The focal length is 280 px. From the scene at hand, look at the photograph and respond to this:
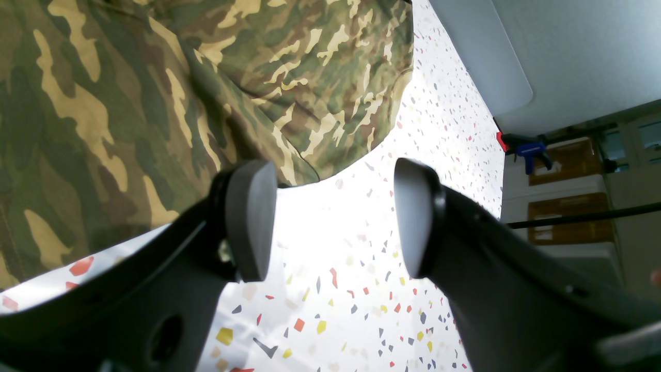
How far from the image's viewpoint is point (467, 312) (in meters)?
0.074

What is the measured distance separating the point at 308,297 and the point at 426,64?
0.490 m

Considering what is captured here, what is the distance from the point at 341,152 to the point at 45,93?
248 mm

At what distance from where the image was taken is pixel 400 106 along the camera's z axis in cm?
43.9

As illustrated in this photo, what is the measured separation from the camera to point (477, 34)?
0.640 m

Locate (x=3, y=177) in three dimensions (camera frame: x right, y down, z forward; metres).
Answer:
(-0.172, -0.004, 0.145)

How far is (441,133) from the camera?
0.532 metres

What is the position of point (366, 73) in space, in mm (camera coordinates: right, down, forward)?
(46, -158, 397)

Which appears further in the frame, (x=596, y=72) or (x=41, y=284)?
(x=596, y=72)

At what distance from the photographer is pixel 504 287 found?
0.201 ft

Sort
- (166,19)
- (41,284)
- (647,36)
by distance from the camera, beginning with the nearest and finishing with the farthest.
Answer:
(41,284), (166,19), (647,36)

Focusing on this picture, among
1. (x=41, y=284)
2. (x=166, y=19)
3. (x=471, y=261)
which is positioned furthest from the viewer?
(x=166, y=19)

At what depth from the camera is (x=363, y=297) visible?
314mm

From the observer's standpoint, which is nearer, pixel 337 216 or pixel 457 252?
pixel 457 252

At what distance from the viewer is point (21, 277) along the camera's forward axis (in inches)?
5.65

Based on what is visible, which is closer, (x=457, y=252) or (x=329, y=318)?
(x=457, y=252)

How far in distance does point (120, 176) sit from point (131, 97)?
2.19 inches

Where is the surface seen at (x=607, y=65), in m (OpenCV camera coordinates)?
(0.554, -0.244, 0.563)

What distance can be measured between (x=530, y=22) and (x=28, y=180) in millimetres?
790

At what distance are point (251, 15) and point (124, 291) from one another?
29.4 centimetres

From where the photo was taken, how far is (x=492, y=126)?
738 mm

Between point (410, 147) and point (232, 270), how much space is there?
1.310 feet

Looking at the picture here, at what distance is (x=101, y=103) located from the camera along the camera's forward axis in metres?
0.179
